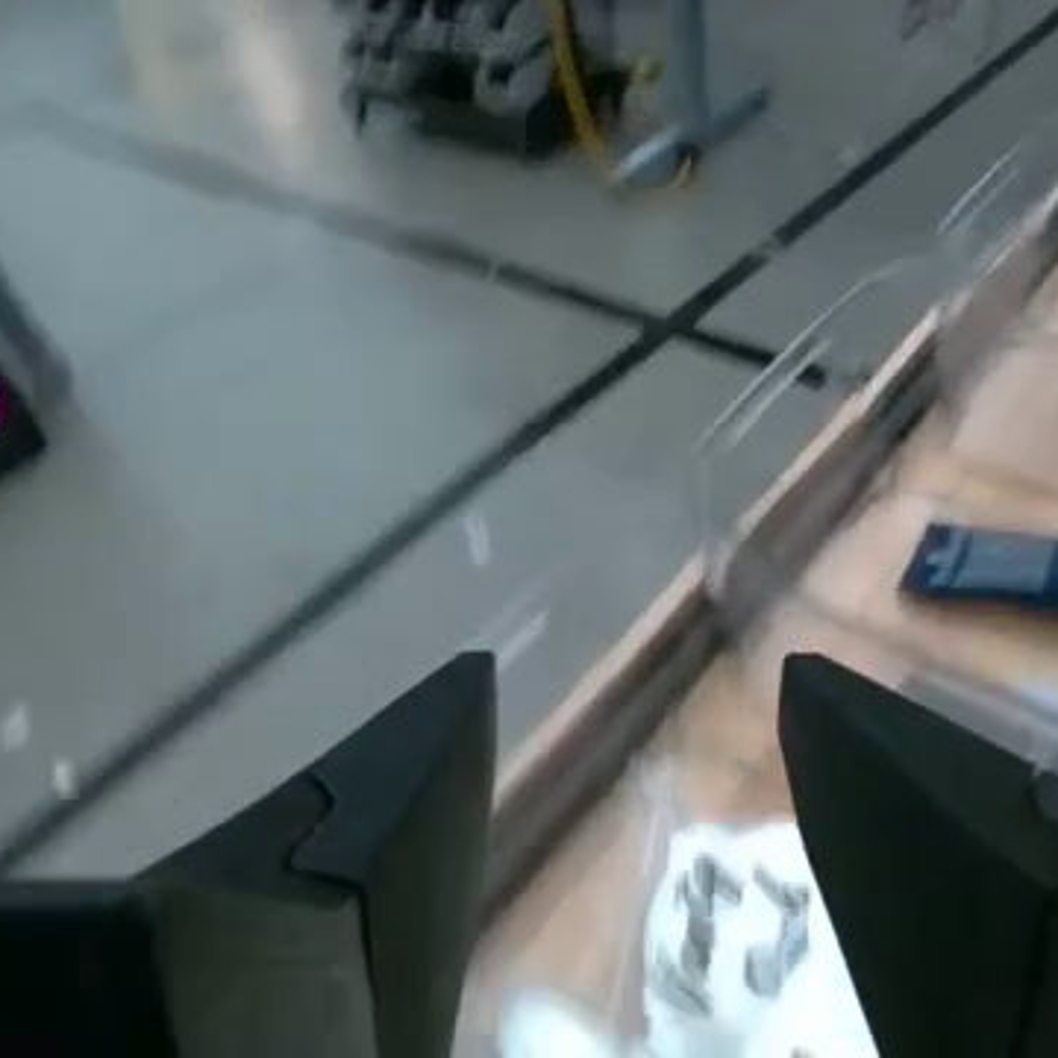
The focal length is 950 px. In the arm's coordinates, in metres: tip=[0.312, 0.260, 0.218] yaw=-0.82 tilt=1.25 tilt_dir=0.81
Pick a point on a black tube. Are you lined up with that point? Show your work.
Black tube: at (1053, 574)
Spot straight below the gripper: below the image
Error right in the image ≈ 0.148 m
Error up in the image ≈ 0.201 m
Image right, in the arm's axes = (cos(yaw), sin(yaw)) = (cos(-0.82), sin(-0.82)) = (0.682, -0.731)
Image up, in the arm's axes = (-sin(yaw), cos(yaw)) = (0.731, 0.682)
Move = error right × image right + error up × image up = 0.148 × (0.682, -0.731) + 0.201 × (0.731, 0.682) = (0.248, 0.029) m
New position = tip + move = (0.312, 0.260) + (0.248, 0.029) = (0.560, 0.289) m
Length of the move = √(0.248² + 0.029²) = 0.250 m
Lined up (within 0.02 m)? 0.250 ≥ 0.02, so no
